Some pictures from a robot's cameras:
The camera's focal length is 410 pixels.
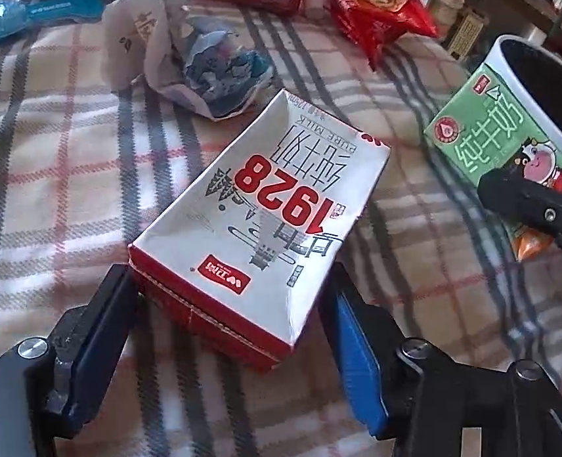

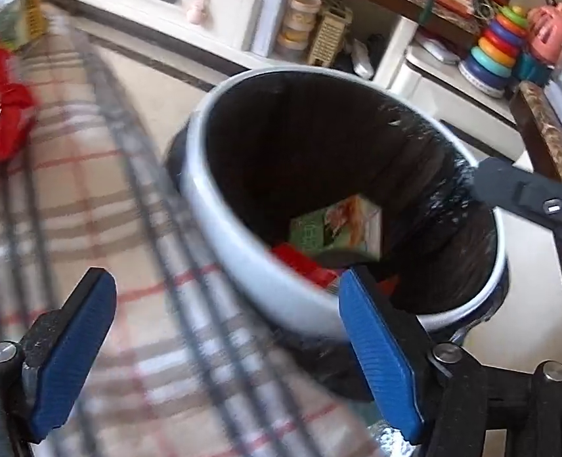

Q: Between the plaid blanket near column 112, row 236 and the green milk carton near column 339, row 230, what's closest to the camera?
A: the plaid blanket
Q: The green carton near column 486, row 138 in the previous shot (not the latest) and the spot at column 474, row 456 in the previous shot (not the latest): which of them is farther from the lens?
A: the green carton near column 486, row 138 in the previous shot (not the latest)
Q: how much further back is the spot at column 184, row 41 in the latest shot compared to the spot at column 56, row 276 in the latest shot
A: roughly 37.7 inches
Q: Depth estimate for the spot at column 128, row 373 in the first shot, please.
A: roughly 4.4 inches
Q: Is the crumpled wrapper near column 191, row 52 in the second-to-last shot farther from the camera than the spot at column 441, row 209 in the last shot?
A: no
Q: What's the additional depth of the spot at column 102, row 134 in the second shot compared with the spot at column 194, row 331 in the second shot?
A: roughly 1.7 inches
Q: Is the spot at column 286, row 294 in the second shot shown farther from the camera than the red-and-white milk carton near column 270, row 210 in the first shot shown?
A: yes
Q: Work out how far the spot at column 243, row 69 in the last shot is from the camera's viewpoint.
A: roughly 43.9 inches
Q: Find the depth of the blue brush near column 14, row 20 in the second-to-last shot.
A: roughly 6.3 inches
